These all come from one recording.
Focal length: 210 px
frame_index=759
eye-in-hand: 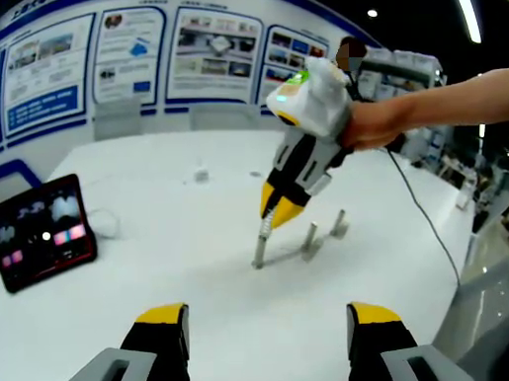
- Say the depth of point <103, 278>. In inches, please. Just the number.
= 9.2
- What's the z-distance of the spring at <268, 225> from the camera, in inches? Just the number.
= 10.6
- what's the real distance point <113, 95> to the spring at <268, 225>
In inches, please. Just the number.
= 82.1
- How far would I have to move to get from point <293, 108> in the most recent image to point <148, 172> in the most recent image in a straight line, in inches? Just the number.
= 19.8
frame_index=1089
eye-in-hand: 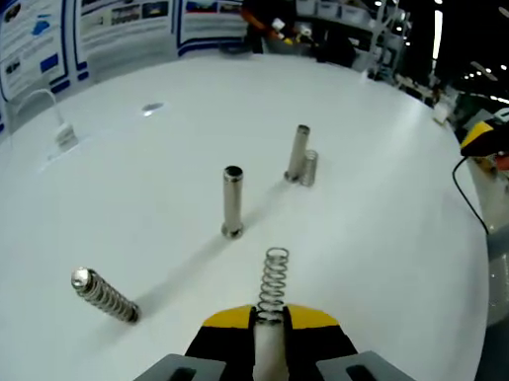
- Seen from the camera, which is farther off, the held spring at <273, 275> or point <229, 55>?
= point <229, 55>
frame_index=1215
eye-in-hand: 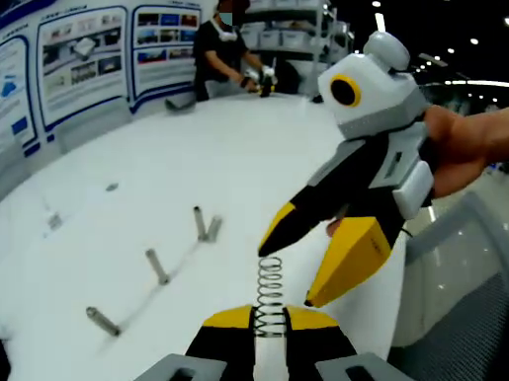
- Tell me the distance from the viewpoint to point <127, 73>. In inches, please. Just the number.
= 63.1
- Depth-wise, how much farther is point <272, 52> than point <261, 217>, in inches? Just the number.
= 70.4
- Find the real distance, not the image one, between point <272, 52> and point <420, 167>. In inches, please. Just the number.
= 103.7
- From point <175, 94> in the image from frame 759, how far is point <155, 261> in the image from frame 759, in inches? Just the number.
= 78.4
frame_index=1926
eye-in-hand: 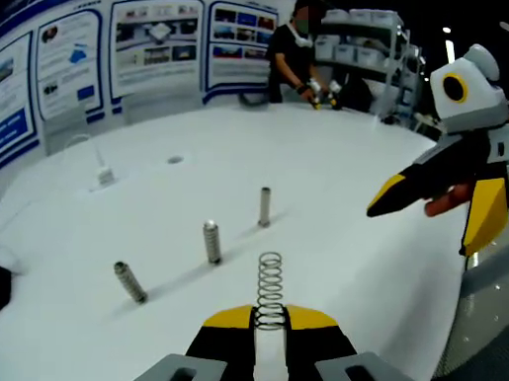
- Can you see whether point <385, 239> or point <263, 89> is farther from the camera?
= point <263, 89>
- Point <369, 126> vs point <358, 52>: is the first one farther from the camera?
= No.
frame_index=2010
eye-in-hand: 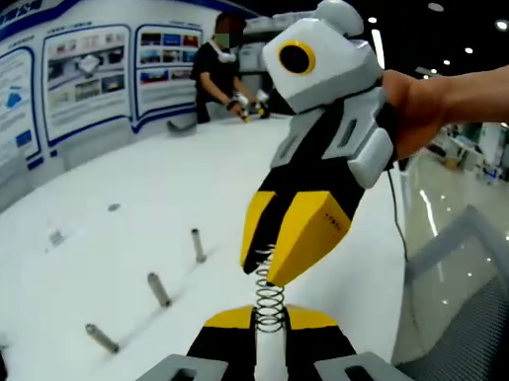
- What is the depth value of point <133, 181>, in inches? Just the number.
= 21.7
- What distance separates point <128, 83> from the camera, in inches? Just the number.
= 65.7
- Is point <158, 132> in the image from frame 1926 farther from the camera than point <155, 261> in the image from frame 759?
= Yes.
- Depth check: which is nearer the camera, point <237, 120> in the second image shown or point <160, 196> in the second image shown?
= point <160, 196> in the second image shown
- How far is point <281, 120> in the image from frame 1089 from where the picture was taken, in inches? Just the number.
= 12.5
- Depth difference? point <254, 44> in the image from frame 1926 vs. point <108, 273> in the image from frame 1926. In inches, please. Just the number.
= 74.4
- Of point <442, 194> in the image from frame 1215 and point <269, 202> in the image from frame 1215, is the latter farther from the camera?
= Yes.
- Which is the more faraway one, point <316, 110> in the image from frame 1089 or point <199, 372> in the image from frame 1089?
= point <316, 110> in the image from frame 1089
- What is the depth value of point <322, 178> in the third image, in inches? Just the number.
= 6.0
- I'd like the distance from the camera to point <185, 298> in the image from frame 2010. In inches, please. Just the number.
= 9.3
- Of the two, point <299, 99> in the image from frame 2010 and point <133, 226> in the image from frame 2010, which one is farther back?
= point <133, 226> in the image from frame 2010
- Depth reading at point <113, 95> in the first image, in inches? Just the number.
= 59.6
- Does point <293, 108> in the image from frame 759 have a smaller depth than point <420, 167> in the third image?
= No.
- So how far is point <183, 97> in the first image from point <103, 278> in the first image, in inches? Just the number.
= 80.0
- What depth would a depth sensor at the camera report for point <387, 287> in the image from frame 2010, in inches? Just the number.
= 9.5
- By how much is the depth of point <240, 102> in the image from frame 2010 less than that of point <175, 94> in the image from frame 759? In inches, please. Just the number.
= 22.1
